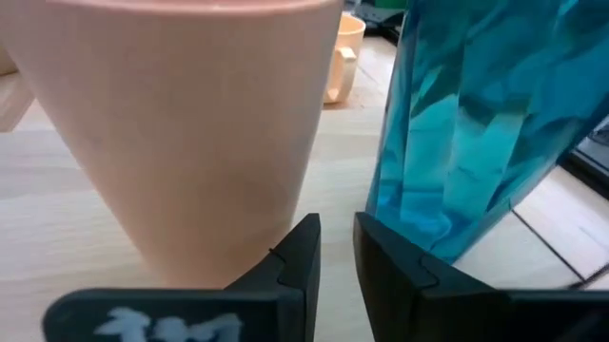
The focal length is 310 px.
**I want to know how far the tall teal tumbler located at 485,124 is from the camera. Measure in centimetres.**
Approx. 10.7 centimeters.

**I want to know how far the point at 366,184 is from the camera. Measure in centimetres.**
Approx. 21.4 centimeters.

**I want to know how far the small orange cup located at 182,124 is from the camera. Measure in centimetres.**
Approx. 6.2 centimeters.

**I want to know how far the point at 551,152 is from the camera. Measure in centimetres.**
Approx. 10.9 centimeters.

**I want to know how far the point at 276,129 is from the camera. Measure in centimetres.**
Approx. 7.3 centimeters.

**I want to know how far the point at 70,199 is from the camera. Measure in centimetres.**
Approx. 17.8 centimeters.

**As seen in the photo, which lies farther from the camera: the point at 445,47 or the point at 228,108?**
The point at 445,47.

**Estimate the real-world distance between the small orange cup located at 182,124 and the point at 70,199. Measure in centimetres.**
Approx. 16.4 centimeters.

